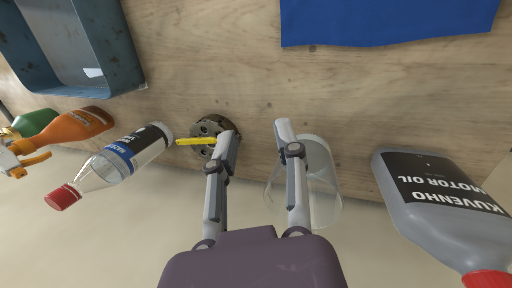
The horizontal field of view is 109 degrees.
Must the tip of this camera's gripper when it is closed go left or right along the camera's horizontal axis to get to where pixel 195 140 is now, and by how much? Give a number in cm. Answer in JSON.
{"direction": "left", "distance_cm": 13.0}

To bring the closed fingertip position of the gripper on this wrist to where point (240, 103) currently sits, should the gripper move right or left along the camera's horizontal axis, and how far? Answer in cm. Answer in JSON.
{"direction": "left", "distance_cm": 3.2}

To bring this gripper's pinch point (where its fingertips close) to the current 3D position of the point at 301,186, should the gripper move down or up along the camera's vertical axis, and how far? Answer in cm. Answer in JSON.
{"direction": "down", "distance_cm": 1.8}

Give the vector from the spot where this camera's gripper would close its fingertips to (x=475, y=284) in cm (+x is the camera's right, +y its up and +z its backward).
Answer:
(20.7, -13.2, -4.3)

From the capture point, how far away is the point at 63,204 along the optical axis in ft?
0.950

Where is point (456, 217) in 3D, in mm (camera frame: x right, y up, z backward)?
(228, -84, -209)

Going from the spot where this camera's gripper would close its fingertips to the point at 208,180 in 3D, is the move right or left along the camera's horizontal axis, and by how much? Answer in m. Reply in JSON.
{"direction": "left", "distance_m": 0.025}

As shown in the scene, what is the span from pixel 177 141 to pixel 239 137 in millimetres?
155

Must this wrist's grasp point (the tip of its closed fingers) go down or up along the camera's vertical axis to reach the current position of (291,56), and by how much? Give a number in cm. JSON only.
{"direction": "up", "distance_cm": 14.9}

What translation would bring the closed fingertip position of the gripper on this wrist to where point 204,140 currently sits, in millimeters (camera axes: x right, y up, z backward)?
(-109, 8, -258)

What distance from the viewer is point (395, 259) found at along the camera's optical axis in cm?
31.1

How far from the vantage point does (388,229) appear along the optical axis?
358mm

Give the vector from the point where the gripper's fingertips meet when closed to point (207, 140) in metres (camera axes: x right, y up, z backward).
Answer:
(-0.102, 0.008, -0.256)

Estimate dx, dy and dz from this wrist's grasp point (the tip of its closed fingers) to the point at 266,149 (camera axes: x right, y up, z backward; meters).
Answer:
(0.025, -0.012, -0.293)

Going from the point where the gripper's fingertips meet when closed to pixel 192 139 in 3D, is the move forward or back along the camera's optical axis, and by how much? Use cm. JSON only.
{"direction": "forward", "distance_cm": 26.9}

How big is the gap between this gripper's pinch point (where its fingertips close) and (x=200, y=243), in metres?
0.074

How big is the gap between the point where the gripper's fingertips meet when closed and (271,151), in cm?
29.5

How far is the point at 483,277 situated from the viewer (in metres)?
0.170
